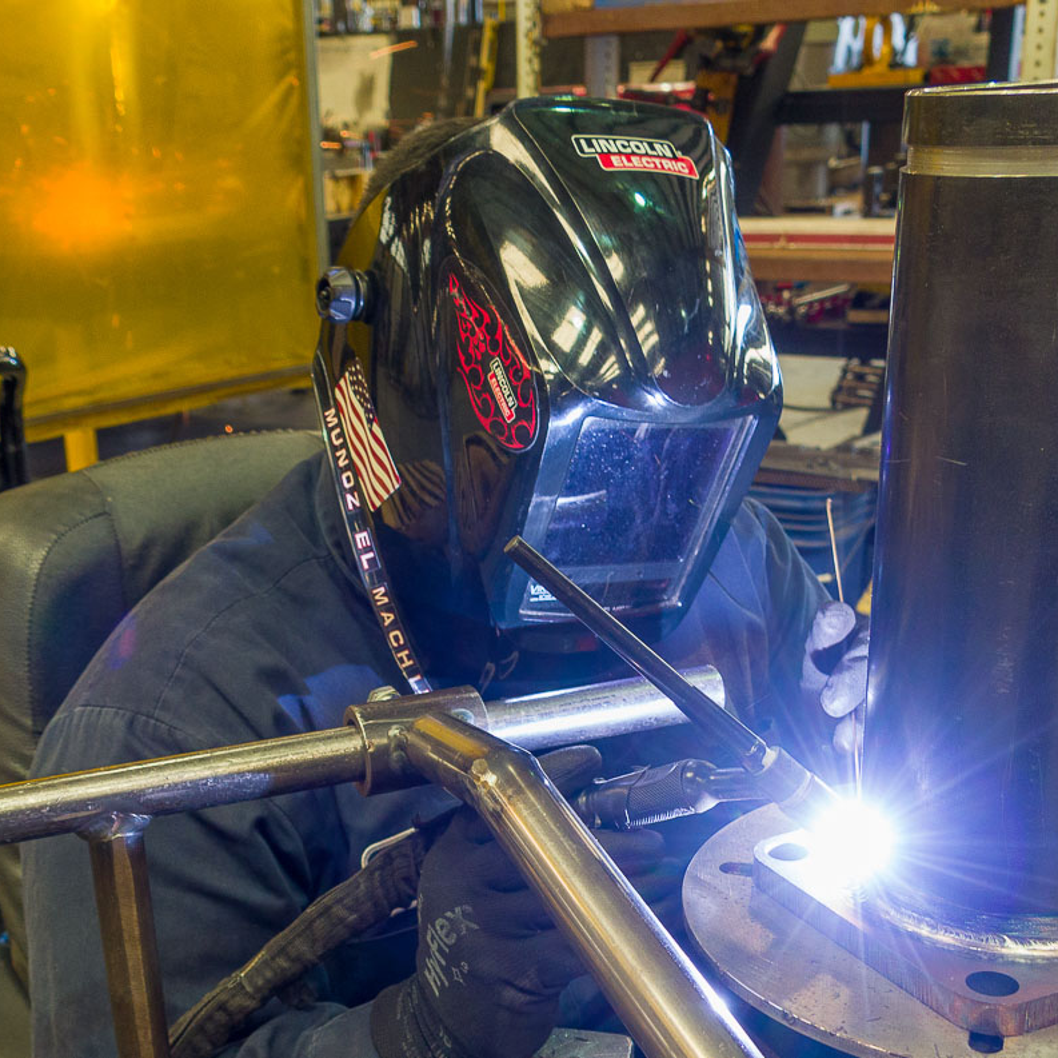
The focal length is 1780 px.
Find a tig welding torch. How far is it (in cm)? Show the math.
Pixel: (687, 697)
Edge pixels: (507, 543), (818, 809)
Size in the image = √((818 - 507)² + (809 - 543)²) = 409 px
Actual size ≈ 17.8 cm
Distance from the camera = focal length × actual size / size in the image = 1780 × 17.8 / 409 = 77.5 cm
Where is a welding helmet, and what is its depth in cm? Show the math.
Pixel: (546, 367)
Edge pixels: (507, 635), (585, 103)
Size in the image = √((585 - 507)² + (635 - 103)²) = 538 px
Actual size ≈ 33.0 cm
Distance from the camera = focal length × actual size / size in the image = 1780 × 33.0 / 538 = 109.2 cm
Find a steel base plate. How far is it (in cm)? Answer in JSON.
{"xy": [1037, 978], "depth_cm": 69.9}
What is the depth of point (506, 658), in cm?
111.2
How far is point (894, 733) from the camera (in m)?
0.732
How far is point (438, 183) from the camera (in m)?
1.114
